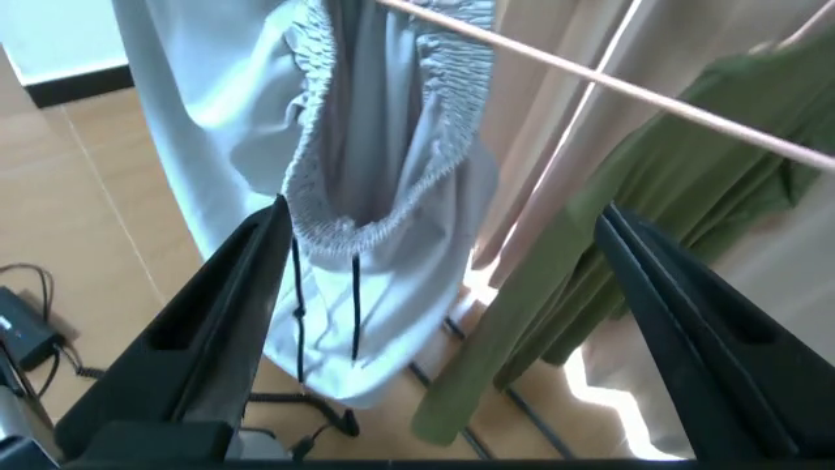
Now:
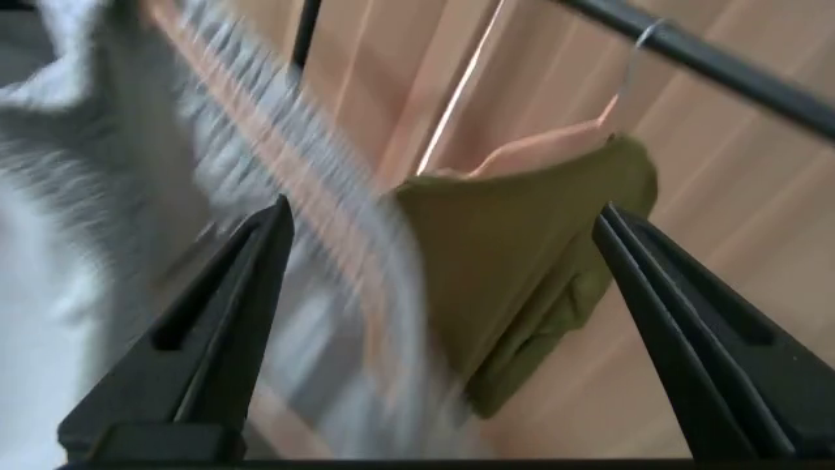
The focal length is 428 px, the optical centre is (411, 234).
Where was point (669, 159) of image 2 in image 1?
out of view
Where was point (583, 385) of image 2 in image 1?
[805, 312]
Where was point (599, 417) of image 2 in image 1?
[823, 350]
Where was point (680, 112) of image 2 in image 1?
out of view
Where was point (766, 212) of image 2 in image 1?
out of view
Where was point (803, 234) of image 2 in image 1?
out of view
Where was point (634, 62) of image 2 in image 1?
out of view
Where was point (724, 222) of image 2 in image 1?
out of view
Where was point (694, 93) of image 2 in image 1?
out of view
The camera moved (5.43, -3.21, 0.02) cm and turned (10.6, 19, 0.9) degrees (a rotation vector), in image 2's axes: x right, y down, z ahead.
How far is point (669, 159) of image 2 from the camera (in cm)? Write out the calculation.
Same point in image 1: out of view, so can't triangulate
Estimated depth ≈ 54.2 cm
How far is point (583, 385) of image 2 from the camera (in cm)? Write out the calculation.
Same point in image 1: (805, 312)
Lens distortion: too large to triangulate
Estimated depth ≈ 76.9 cm
